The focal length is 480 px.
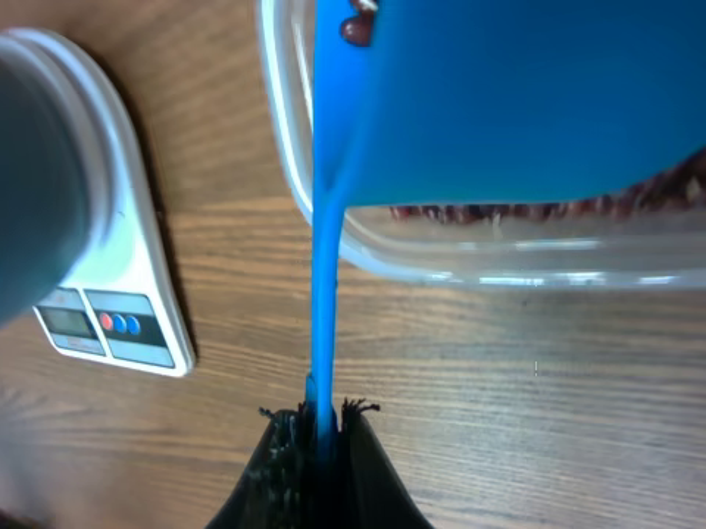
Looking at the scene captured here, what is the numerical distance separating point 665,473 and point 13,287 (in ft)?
0.964

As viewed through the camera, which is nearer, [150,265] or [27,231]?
[27,231]

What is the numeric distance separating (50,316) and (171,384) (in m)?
0.112

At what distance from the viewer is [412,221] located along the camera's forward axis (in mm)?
157

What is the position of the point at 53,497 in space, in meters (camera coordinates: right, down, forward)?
(-0.323, 0.251, 0.498)

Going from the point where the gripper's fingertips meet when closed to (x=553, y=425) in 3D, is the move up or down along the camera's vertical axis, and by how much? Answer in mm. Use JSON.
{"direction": "down", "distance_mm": 36}

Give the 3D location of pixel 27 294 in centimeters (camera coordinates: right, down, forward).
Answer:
(-16.2, 1.5, 22.9)

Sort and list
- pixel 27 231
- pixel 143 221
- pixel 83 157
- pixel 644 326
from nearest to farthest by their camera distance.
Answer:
pixel 644 326, pixel 27 231, pixel 83 157, pixel 143 221

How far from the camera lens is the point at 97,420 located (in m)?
0.402

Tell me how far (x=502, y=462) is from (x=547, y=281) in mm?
138

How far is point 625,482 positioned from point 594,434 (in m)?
0.024

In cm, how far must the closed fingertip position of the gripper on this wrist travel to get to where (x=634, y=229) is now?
9.5

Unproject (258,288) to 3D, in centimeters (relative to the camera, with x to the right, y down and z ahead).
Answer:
(-5.4, 1.4, 26.9)

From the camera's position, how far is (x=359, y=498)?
6.1cm

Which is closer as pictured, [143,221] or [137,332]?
[143,221]

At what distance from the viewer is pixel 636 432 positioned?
0.196 meters

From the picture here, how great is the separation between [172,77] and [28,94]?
70 mm

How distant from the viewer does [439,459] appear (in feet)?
0.806

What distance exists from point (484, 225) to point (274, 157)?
0.126 meters

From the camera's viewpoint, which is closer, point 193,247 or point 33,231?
point 33,231

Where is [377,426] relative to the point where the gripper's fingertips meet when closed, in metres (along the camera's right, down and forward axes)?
(0.017, 0.053, 0.163)

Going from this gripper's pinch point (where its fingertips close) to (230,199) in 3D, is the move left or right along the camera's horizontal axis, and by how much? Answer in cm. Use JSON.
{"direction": "left", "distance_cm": 6.3}

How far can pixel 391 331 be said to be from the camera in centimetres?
23.6

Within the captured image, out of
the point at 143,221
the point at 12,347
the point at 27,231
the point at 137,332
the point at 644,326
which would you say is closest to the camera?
the point at 644,326

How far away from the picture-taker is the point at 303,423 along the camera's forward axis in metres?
0.084

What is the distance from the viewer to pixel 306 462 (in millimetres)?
71

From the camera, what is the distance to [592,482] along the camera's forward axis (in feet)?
0.694
